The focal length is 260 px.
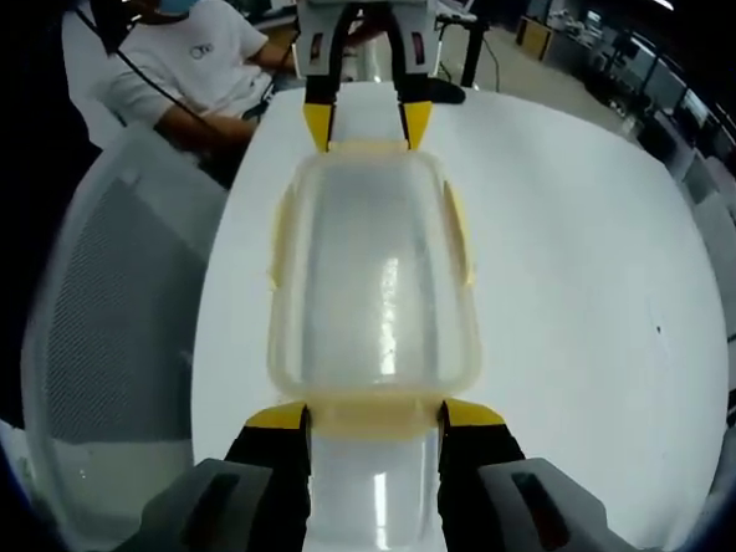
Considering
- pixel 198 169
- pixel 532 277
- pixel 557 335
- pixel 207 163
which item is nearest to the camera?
pixel 557 335

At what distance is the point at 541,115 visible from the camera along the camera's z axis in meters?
0.38

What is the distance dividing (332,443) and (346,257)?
5.95 inches

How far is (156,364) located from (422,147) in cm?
40.6

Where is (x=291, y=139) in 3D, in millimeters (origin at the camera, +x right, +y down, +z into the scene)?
(-110, -195, 331)

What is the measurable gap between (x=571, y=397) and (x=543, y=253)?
16.1 cm

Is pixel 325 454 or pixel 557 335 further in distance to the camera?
pixel 557 335

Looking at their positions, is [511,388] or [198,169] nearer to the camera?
[511,388]

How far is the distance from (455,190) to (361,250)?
16.1 cm

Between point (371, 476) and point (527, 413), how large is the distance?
0.15 meters

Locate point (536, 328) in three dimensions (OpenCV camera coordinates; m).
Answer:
(0.164, 0.051, 0.216)

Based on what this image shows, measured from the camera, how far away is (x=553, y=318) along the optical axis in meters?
0.22

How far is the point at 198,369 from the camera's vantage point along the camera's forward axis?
0.21m

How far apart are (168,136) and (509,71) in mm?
3248

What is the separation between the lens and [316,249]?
19.5 centimetres

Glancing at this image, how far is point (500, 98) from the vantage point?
39.1 cm

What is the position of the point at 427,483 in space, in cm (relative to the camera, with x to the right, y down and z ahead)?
(4.9, 17.3, 16.6)

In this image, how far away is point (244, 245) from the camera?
26.2cm

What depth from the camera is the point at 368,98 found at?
14.66 inches

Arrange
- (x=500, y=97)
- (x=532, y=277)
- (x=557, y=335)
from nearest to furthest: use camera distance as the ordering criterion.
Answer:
1. (x=557, y=335)
2. (x=532, y=277)
3. (x=500, y=97)

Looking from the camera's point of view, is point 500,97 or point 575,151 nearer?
point 575,151

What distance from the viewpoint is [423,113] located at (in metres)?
0.17

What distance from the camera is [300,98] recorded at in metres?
0.38
